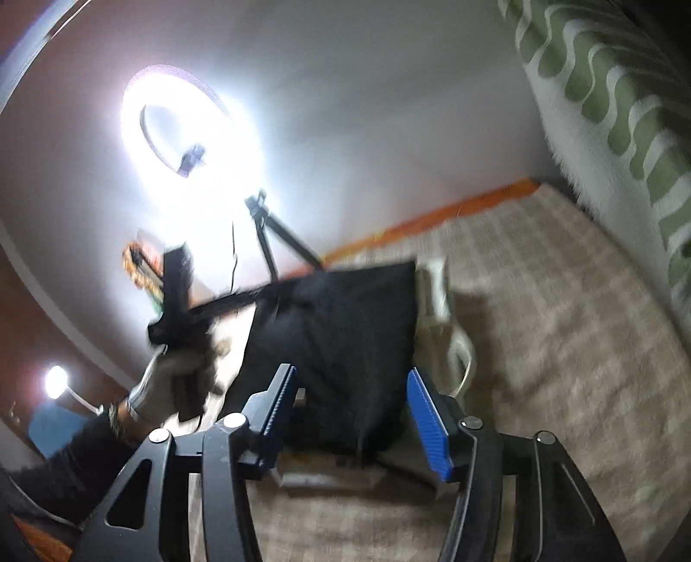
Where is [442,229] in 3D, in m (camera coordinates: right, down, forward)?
(0.146, -0.106, 0.386)

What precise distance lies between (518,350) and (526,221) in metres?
0.202

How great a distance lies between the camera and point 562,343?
0.588 feet

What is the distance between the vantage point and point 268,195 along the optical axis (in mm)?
444

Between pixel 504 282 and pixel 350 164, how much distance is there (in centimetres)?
29.7

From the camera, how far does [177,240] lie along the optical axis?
54.4 cm

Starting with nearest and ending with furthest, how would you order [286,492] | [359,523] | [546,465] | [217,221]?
[546,465], [359,523], [286,492], [217,221]

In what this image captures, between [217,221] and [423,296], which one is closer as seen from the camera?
[423,296]

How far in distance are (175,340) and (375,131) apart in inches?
15.46

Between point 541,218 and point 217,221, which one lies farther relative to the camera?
point 217,221

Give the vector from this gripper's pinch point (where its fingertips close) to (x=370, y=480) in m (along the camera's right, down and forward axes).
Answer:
(0.019, 0.124, 0.066)

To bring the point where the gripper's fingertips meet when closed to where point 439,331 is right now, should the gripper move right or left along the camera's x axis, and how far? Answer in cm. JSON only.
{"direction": "right", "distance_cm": 7.9}

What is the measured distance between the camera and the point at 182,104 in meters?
0.265

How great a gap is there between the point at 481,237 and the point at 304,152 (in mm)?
306

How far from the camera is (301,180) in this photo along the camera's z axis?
42.5 centimetres

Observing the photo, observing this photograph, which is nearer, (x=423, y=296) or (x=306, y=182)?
(x=423, y=296)

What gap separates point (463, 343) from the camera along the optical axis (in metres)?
0.207

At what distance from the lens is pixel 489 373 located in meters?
0.217

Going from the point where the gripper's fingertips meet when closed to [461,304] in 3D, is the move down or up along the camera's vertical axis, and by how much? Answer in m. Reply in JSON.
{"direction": "up", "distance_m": 0.029}

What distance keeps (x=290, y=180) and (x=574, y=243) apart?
1.465 ft

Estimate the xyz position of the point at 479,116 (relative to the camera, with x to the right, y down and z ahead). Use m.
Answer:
(0.202, -0.280, 0.300)

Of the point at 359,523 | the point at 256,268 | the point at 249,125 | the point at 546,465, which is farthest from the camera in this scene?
the point at 256,268

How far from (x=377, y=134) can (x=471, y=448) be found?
417 mm

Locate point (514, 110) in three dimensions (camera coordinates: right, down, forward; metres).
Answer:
(0.258, -0.292, 0.274)

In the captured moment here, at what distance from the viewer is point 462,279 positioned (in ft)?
1.020

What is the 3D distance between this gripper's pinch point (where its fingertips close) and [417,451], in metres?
0.102

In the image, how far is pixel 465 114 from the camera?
0.304 m
